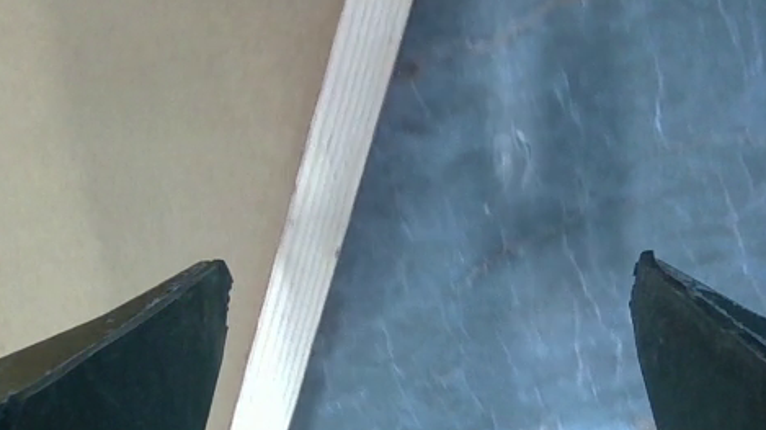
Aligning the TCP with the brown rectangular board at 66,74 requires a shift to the left.
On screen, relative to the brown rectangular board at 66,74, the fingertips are lower.
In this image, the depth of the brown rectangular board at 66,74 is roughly 18.6 centimetres.
